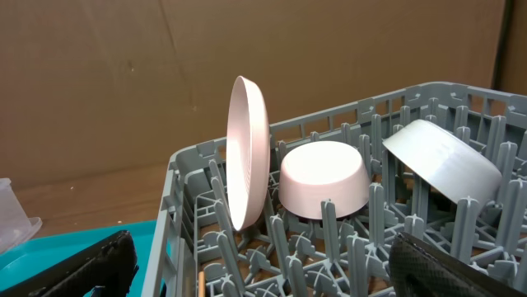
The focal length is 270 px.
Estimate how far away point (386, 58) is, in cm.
55.5
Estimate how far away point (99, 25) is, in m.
0.517
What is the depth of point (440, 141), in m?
0.253
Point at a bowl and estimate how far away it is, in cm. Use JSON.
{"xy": [323, 177], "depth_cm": 29.6}
